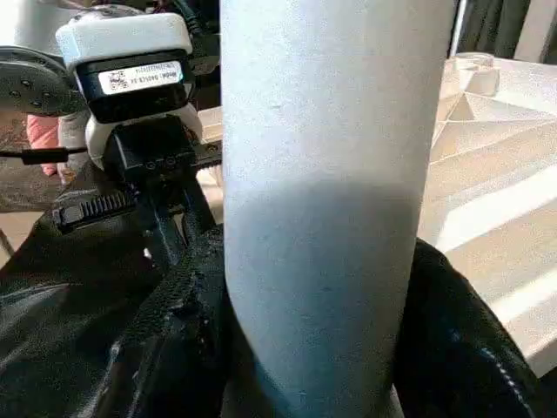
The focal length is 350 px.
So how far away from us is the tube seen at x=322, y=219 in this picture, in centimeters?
It's roughly 5.9 cm from the lens.
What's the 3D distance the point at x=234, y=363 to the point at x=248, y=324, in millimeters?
Approximately 13 mm.
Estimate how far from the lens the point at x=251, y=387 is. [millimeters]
It's roughly 76 mm from the lens.
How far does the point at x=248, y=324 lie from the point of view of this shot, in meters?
About 0.071 m from the camera.
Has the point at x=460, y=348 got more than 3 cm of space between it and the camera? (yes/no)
yes
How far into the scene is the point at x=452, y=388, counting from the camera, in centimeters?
6.3 cm or so.
